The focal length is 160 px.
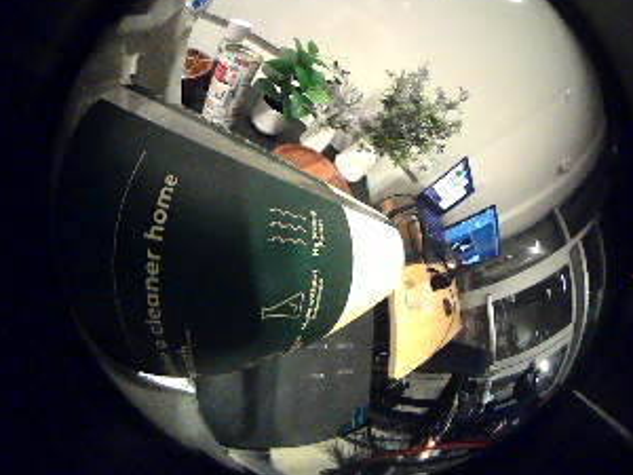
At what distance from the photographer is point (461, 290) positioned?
2897 millimetres

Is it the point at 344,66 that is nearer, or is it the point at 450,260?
the point at 344,66

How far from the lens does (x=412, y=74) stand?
193mm

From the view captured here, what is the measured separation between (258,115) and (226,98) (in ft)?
0.329

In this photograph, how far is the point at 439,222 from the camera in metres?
0.624

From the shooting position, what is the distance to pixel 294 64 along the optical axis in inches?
6.80

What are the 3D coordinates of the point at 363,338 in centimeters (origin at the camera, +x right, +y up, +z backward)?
(10.7, -25.8, -35.6)

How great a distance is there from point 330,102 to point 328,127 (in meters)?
0.065

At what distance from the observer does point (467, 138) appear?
369mm

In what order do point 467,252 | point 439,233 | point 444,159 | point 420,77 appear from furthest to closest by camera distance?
point 467,252 → point 439,233 → point 444,159 → point 420,77

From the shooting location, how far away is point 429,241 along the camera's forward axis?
19.10 inches

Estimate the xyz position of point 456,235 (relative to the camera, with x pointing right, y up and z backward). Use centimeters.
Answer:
(83.4, -3.5, -73.1)

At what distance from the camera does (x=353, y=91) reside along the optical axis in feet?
0.846

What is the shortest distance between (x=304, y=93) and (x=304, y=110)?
0.035m

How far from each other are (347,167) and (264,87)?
298 millimetres

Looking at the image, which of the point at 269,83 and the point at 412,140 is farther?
the point at 412,140

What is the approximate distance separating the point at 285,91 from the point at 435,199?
26.00 inches

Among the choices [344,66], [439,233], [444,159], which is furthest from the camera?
[439,233]

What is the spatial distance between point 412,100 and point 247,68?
365 mm

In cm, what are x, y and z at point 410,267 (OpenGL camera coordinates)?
(40.4, -14.8, -62.7)

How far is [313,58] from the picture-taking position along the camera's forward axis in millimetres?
178

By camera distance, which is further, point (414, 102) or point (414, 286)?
point (414, 286)

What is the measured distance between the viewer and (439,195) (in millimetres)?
502
